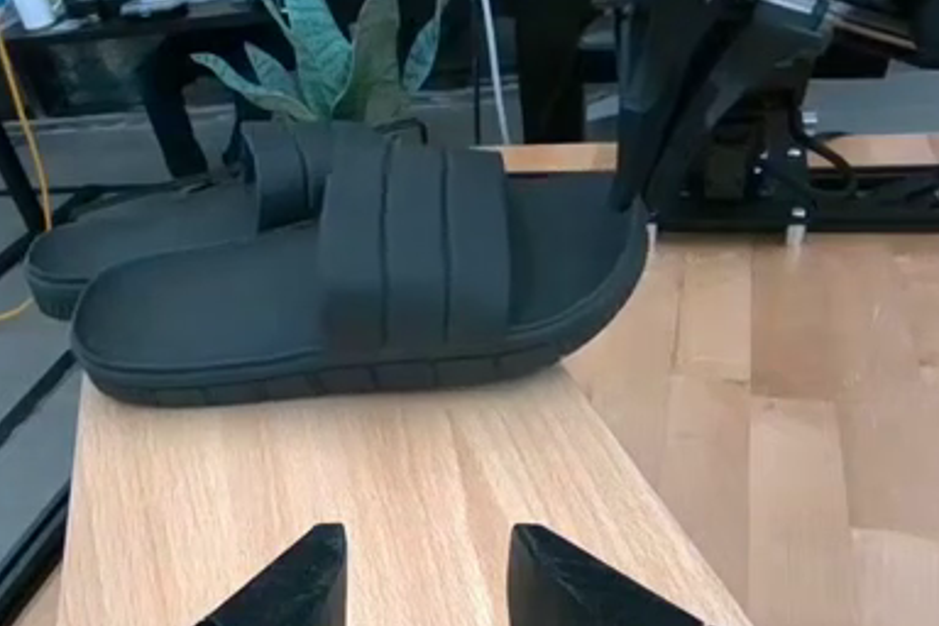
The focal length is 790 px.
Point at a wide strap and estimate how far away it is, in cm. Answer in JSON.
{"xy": [414, 221], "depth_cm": 30.3}
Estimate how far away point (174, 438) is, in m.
0.32
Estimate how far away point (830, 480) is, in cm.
43.1
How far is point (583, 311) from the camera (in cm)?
28.9
